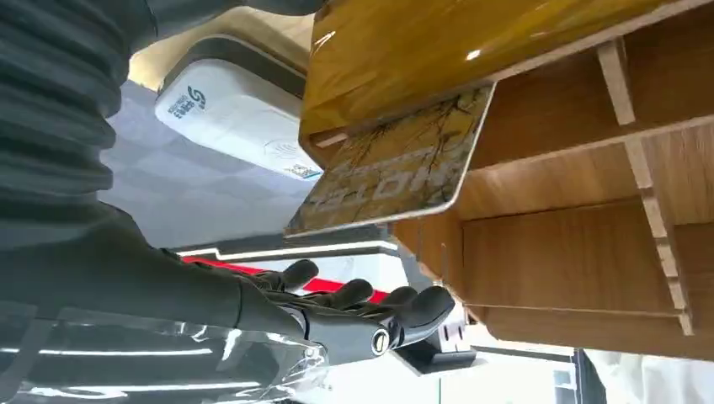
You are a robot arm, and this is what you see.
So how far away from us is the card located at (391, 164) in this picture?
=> ~98 mm
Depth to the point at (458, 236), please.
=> ~219 mm
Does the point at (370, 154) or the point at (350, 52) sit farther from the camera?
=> The point at (350, 52)
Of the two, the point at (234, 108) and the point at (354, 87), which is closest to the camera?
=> The point at (354, 87)
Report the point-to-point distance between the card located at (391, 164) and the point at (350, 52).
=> ~61 mm
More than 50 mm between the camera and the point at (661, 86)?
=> Yep
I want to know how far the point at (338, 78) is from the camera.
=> ~138 mm
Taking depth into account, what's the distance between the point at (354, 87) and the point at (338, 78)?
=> ~12 mm
